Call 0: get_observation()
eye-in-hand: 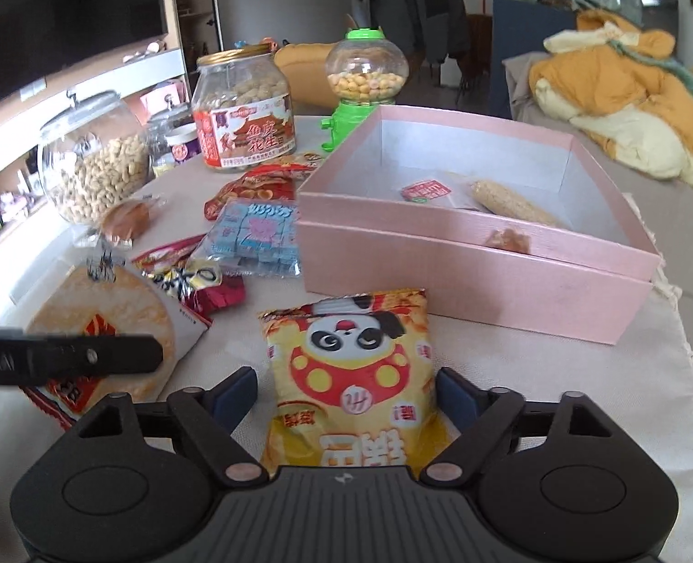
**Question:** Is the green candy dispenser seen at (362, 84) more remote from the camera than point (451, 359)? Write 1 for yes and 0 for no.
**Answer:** 1

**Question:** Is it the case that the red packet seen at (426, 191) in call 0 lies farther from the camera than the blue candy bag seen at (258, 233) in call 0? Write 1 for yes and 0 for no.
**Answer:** 1

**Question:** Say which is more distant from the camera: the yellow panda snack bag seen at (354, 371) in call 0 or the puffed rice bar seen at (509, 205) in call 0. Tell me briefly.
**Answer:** Probably the puffed rice bar.

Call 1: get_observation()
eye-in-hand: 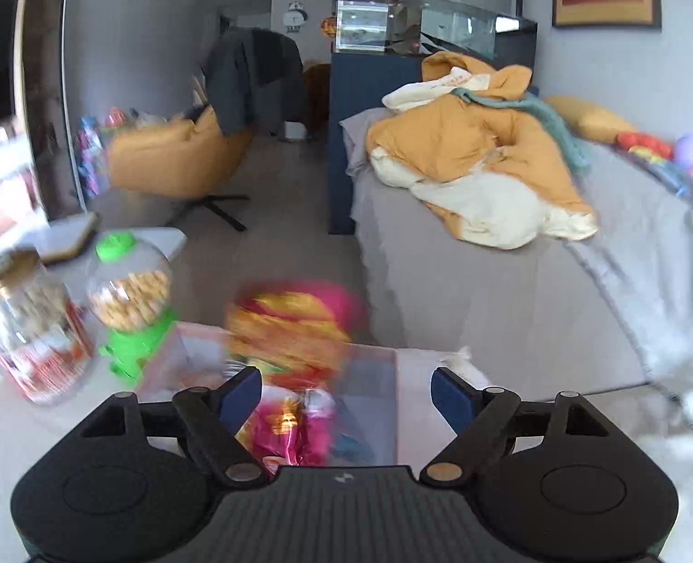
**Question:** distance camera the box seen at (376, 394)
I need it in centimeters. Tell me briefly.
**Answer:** Looks like 27.2 centimetres.

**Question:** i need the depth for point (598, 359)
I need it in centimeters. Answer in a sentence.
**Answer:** It's roughly 44.6 centimetres from the lens.

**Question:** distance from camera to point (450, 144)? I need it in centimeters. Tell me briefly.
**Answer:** Roughly 82.6 centimetres from the viewpoint.

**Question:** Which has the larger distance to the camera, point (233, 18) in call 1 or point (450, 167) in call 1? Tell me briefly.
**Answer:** Looks like point (233, 18) in call 1.

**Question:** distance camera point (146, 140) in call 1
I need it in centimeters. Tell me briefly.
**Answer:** Looks like 123.5 centimetres.

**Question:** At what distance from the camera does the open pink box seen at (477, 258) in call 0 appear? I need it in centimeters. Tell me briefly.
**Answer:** Somewhere near 15.4 centimetres.

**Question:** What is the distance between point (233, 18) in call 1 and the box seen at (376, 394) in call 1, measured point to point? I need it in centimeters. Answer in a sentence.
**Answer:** I'd say 610.0 centimetres.

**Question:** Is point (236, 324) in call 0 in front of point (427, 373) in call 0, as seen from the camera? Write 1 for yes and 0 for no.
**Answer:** 0

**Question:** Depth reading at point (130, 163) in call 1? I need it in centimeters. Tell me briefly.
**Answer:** About 126.7 centimetres from the camera.

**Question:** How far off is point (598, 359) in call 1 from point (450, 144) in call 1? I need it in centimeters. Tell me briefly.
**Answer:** Roughly 64.1 centimetres.

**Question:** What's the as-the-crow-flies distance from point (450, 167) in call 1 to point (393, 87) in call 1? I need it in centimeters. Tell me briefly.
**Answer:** 72.4 centimetres or so.

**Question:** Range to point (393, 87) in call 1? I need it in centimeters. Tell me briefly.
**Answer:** Around 129.3 centimetres.

